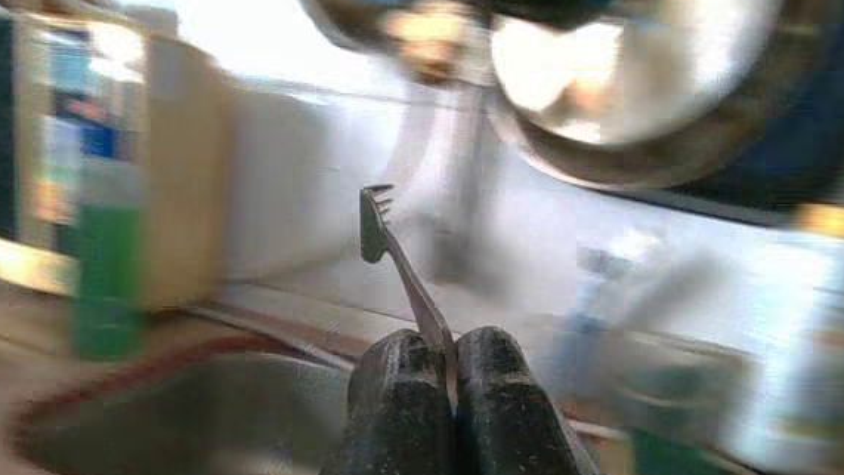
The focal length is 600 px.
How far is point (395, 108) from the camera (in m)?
0.636
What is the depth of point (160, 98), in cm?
55.6
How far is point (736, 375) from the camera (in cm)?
50.5
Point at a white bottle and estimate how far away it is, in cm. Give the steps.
Position in the image: (795, 419)
Edges: (782, 474), (830, 206)
Size in pixels = √((830 - 782)² + (474 - 206)²) = 272 px
Physical size ≈ 21.9 cm
Distance from the camera = focal length · physical size / size in pixels = 600 · 21.9 / 272 = 48.3 cm
